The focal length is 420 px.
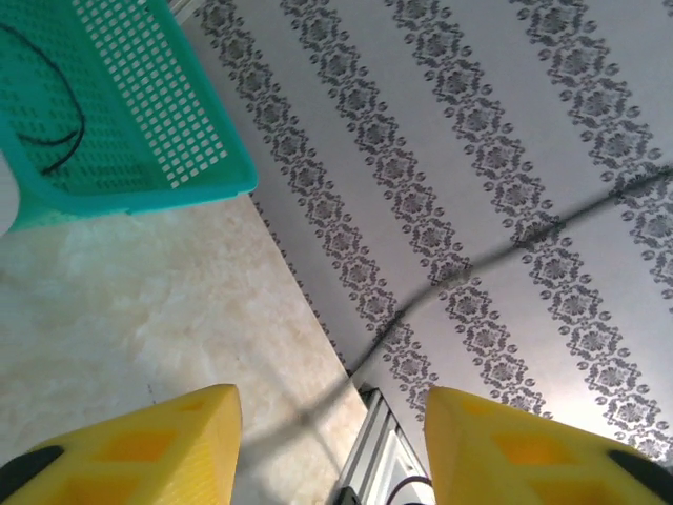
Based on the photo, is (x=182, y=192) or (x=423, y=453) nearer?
(x=182, y=192)

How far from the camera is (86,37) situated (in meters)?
0.464

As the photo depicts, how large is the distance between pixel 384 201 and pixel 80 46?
0.438 metres

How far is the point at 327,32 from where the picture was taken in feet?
2.030

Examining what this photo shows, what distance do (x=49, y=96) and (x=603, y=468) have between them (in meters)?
0.493

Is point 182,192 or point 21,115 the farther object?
point 21,115

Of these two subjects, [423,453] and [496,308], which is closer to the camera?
[496,308]

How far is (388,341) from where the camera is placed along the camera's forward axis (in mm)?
695

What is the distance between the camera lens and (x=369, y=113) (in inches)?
24.60

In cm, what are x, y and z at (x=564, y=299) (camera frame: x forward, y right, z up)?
(59.2, 33.8, -6.2)

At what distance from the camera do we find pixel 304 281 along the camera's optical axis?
721 millimetres

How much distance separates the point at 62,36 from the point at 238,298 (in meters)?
0.348

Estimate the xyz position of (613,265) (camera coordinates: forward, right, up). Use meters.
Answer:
(0.561, 0.389, -0.013)

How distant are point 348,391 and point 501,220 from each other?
341mm

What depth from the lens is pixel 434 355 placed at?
674mm

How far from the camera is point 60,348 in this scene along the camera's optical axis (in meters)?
0.306

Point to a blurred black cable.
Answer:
(505, 247)

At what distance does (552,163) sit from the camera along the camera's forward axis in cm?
55.8
